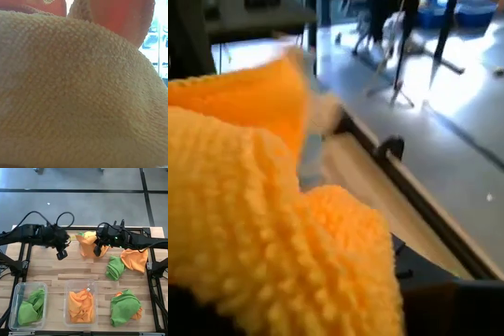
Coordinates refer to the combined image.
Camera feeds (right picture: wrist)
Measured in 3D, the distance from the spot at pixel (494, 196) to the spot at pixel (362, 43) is 2.3m.
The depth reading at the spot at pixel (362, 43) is 3.4m.
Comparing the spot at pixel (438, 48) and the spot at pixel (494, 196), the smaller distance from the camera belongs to the spot at pixel (494, 196).
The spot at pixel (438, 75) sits 3.0m from the camera.
